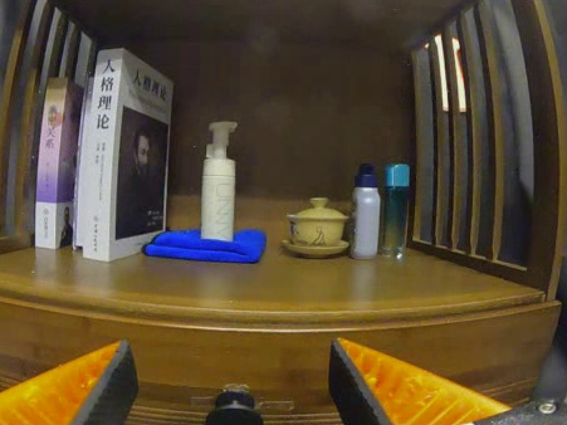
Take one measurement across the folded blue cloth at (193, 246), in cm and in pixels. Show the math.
Real size ≈ 14.0 cm
Edge pixels: (146, 246), (264, 246)
Size in the image = 264 − 146 = 118 px
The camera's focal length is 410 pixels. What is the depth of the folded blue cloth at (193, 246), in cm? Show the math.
Distance from the camera = focal length × real size ÷ size in the image = 410 × 14.0 ÷ 118 = 48.6 cm
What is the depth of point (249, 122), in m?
0.641
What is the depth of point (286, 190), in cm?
63.2
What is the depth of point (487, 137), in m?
0.423
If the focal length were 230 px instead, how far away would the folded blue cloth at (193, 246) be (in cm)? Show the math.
Distance from the camera = focal length × real size ÷ size in the image = 230 × 14.0 ÷ 118 = 27.3 cm
